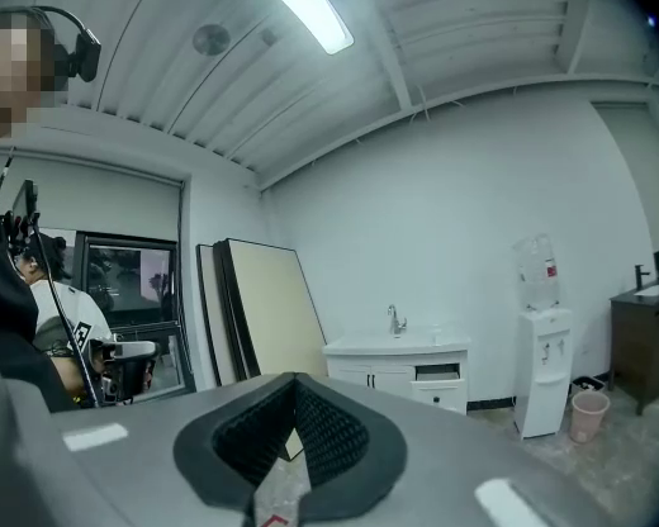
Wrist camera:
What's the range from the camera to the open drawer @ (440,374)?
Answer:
1.07 m from the camera.
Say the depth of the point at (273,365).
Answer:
That's 1.29 m.
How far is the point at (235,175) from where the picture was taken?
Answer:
Around 2.12 m.
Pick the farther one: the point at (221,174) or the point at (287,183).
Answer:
The farther one is the point at (287,183).
